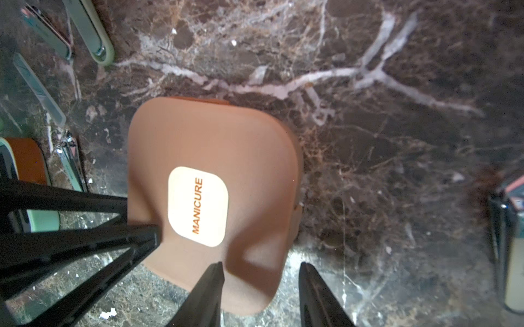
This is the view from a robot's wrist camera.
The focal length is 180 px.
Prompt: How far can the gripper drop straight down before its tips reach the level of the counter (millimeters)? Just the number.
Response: 27

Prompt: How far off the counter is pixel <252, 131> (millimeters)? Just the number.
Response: 28

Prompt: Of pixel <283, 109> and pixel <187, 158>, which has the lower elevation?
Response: pixel <283, 109>

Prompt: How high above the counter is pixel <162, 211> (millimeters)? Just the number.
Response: 27

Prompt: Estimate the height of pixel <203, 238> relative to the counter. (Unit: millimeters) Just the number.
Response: 27

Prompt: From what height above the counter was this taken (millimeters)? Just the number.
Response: 108

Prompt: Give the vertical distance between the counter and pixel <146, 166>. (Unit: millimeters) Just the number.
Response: 27

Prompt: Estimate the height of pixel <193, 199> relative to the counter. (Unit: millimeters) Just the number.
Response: 27

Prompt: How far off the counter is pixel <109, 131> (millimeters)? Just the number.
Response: 0

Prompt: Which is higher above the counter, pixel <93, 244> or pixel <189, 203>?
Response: pixel <93, 244>

